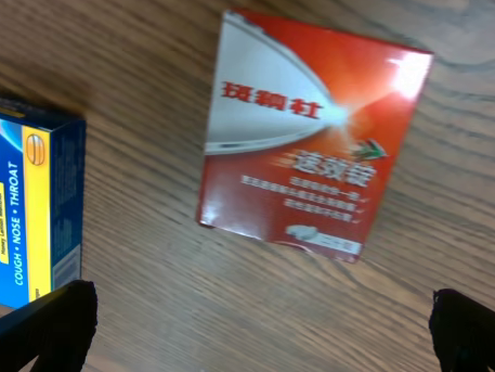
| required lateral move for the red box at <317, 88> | right |
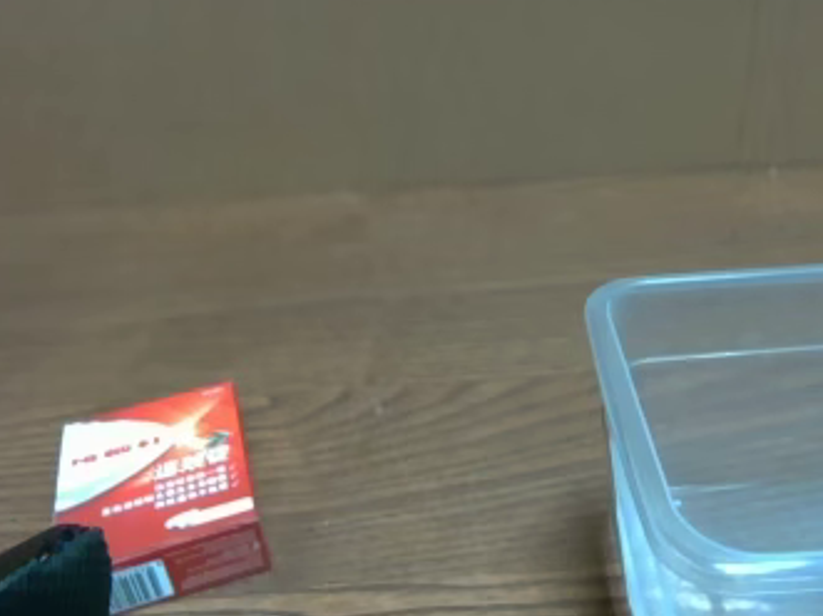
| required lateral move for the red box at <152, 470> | left |
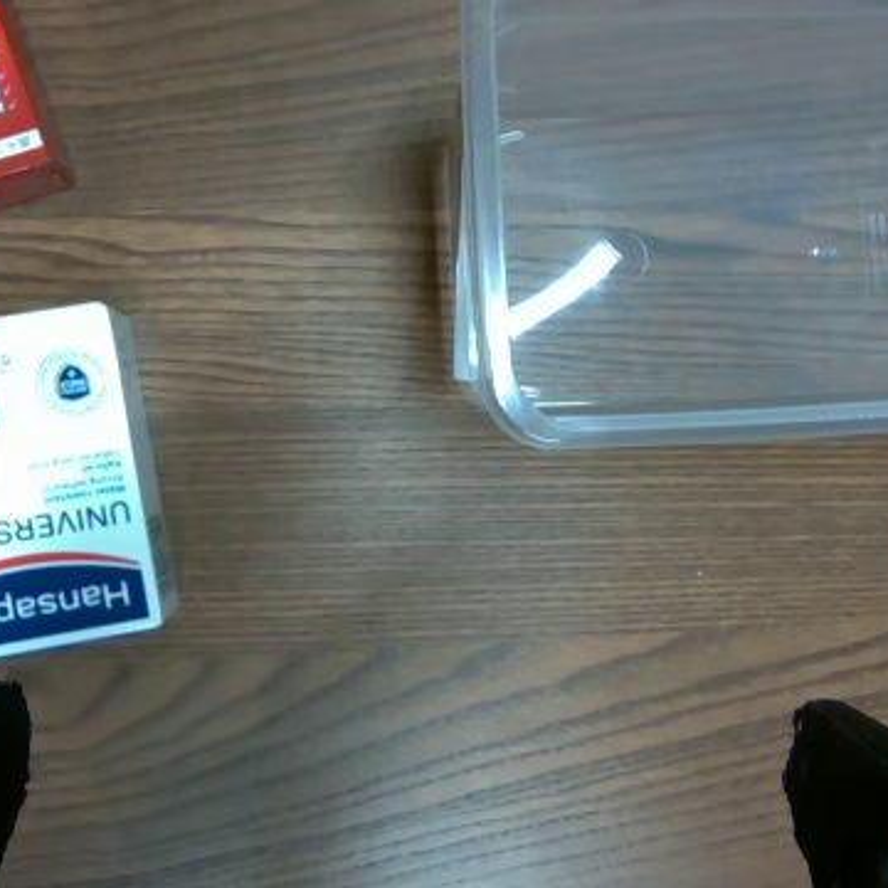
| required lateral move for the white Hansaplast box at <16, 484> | left |
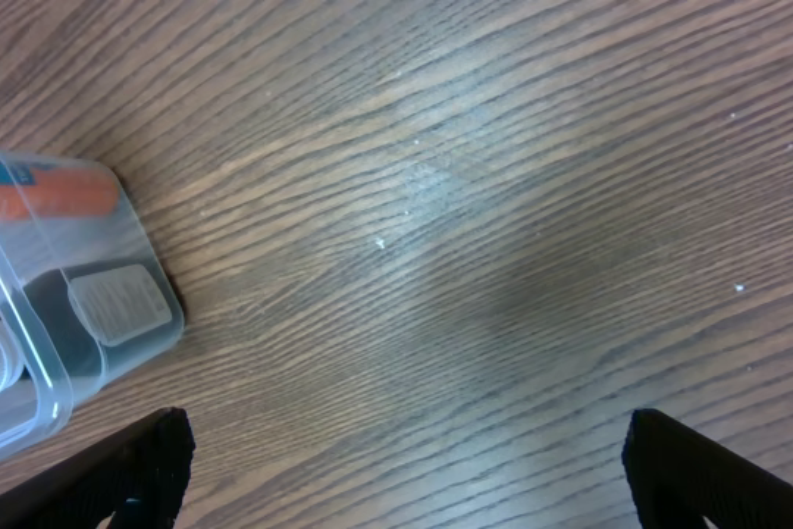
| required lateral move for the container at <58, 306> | left |
